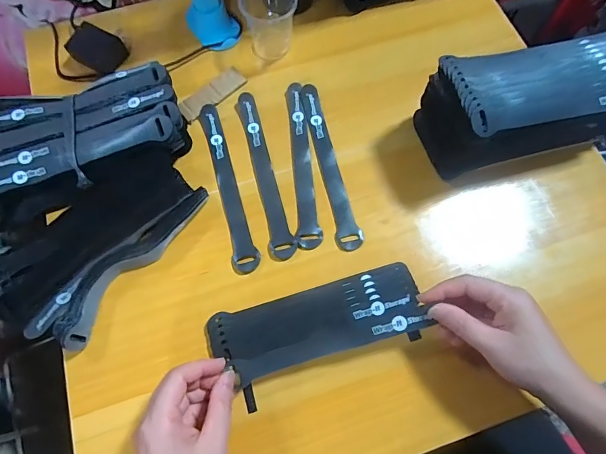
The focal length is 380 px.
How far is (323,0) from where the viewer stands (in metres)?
0.534

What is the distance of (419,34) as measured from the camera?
0.519m

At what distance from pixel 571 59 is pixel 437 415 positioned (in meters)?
0.373

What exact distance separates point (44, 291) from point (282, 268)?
221mm

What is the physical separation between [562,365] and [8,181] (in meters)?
0.530

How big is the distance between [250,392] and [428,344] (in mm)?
169

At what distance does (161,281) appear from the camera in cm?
38.5

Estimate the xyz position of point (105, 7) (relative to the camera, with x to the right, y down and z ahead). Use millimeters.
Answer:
(-293, -325, 563)

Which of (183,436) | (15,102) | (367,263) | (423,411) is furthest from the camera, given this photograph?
(15,102)

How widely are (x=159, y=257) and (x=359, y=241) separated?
0.205 m

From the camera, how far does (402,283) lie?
1.223 ft

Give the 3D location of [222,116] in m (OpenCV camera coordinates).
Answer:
(-0.096, -0.132, 0.452)

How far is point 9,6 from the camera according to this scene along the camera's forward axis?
53.7cm

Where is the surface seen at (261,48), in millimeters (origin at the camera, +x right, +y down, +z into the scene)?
(-55, -236, 502)

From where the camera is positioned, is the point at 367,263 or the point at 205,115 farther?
the point at 205,115

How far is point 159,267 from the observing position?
390 millimetres

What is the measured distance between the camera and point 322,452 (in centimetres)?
33.0

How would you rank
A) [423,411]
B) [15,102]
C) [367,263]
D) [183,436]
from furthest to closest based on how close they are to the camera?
[15,102] > [367,263] > [423,411] > [183,436]

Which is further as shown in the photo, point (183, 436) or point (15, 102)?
point (15, 102)

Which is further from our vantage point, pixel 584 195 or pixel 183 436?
pixel 584 195

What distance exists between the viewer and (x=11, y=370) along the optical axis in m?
0.728

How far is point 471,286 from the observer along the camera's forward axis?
0.313m

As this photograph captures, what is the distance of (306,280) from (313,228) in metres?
0.056
